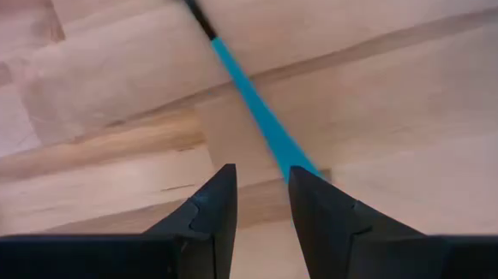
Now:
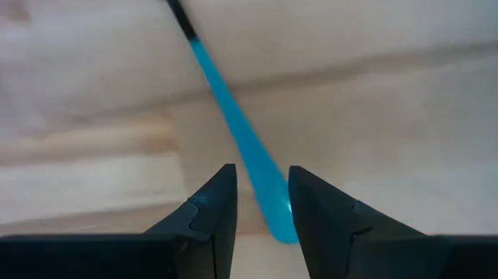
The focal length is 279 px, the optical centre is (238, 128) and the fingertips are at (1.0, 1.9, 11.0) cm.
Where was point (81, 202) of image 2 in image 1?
[119, 202]
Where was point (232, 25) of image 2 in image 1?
[247, 19]
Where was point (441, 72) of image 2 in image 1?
[447, 44]
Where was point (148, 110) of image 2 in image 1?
[175, 108]
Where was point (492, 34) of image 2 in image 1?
[494, 1]
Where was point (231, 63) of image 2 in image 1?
[250, 55]
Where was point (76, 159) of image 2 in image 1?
[113, 160]
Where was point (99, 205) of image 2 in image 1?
[136, 204]
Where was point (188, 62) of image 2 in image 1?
[209, 59]
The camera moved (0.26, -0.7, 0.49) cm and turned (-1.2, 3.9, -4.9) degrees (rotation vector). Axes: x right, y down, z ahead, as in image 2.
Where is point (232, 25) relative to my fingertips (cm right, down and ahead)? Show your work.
Match in image 1: (247, 19)
Lens distortion: small
Without the rotation = (247, 19) rotated by (1.2, -3.9, 4.9) degrees = (238, 13)
Disparity in y = 13 − 25 = -12 px
Pixels from centre = 13 − 128 = -115 px
Depth = (focal length × move down − pixels from centre × move ahead) / disparity = (279 × (-0.7) − (-115) × 0.49) / (-12) = (-195.3 − (-56.35)) / (-12) = -138.95 / (-12) = 11.6 cm
Right of the camera = (x − centre x) × depth / focal length = (232 − 238) × 11.6 / 279 = -0.2 cm
Down from the camera = (y − centre y) × depth / focal length = (25 − 128) × 11.6 / 279 = -4.3 cm
From the fingertips = (right, down, depth) − fingertips = (-0.2, -4.3, 11.6) − (1.0, 1.9, 11.0) = (-1.2, -6.2, 0.6) cm
Between the fingers? no
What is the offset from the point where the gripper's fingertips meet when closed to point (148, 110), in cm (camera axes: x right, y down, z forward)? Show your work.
Match in image 1: (175, 108)
Lens distortion: small
Without the rotation = (175, 108) rotated by (1.2, -3.9, 4.9) degrees = (157, 95)
Disparity in y = 95 − 110 = -15 px
Pixels from centre = 95 − 128 = -33 px
Depth = (focal length × move down − pixels from centre × move ahead) / disparity = (279 × (-0.7) − (-33) × 0.49) / (-15) = (-195.3 − (-16.17)) / (-15) = -179.13 / (-15) = 11.9 cm
Right of the camera = (x − centre x) × depth / focal length = (148 − 238) × 11.9 / 279 = -3.8 cm
Down from the camera = (y − centre y) × depth / focal length = (110 − 128) × 11.9 / 279 = -0.8 cm
From the fingertips = (right, down, depth) − fingertips = (-3.8, -0.8, 11.9) − (1.0, 1.9, 11.0) = (-4.8, -2.7, 0.9) cm
Between the fingers? no
